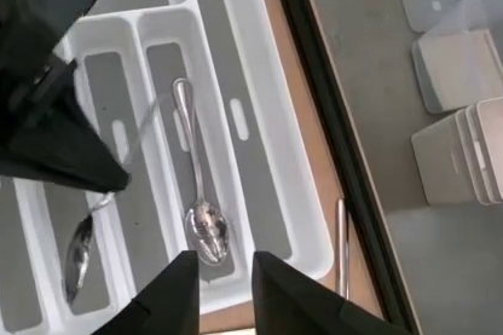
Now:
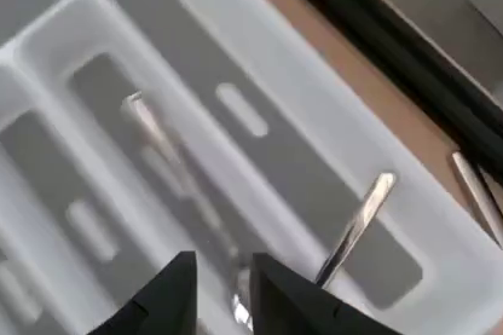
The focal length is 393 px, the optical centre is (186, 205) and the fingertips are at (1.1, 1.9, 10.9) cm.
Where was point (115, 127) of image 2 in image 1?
[161, 91]
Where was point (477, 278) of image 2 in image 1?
[316, 259]
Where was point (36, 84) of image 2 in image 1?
[138, 40]
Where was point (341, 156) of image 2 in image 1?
[280, 174]
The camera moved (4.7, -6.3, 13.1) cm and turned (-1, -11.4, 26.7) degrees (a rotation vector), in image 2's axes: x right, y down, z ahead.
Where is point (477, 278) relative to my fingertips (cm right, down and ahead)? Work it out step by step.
Match in image 1: (316, 259)
Lens distortion: small
Corrected for the turn = (316, 259) rotated by (1, 11.4, -26.7) degrees = (418, 168)
Shift in y = 168 - 278 = -110 px
Pixels from centre = 168 - 205 = -37 px
Depth = (focal length * move down - pixels from centre * move ahead) / shift = (393 * (-6.3) - (-37) * 13.1) / (-110) = (-2475.9 - (-484.7)) / (-110) = -1991.2 / (-110) = 18.1 cm
Right of the camera = (x - centre x) * depth / focal length = (477 - 186) * 18.1 / 393 = 13.4 cm
Down from the camera = (y - centre y) * depth / focal length = (278 - 205) * 18.1 / 393 = 3.4 cm
From the fingertips = (right, down, depth) - fingertips = (13.4, 3.4, 18.1) - (1.1, 1.9, 10.9) = (12.3, 1.5, 7.2) cm
Between the fingers? no
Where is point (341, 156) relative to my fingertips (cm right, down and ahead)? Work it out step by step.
Match in image 1: (280, 174)
Lens distortion: small
Corrected for the turn = (280, 174) rotated by (1, 11.4, -26.7) degrees = (337, 105)
Shift in y = 105 - 156 = -51 px
Pixels from centre = 105 - 205 = -100 px
Depth = (focal length * move down - pixels from centre * move ahead) / shift = (393 * (-6.3) - (-100) * 13.1) / (-51) = (-2475.9 - (-1310)) / (-51) = -1165.9 / (-51) = 22.9 cm
Right of the camera = (x - centre x) * depth / focal length = (341 - 186) * 22.9 / 393 = 9.0 cm
Down from the camera = (y - centre y) * depth / focal length = (156 - 205) * 22.9 / 393 = -2.9 cm
From the fingertips = (right, down, depth) - fingertips = (9.0, -2.9, 22.9) - (1.1, 1.9, 10.9) = (7.9, -4.8, 12.0) cm
Between the fingers? no
